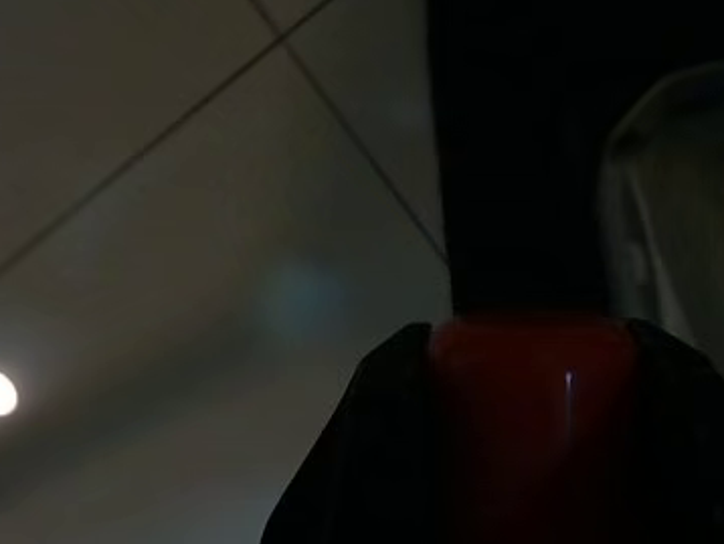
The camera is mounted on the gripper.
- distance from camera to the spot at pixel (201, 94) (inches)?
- about 27.6 inches
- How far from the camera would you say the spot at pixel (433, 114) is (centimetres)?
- about 64.3 centimetres
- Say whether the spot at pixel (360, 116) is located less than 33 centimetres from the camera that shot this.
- nope
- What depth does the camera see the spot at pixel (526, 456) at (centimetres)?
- about 8.8 centimetres
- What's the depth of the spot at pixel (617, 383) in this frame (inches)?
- about 3.5 inches
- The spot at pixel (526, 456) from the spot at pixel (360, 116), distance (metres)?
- about 0.595 metres
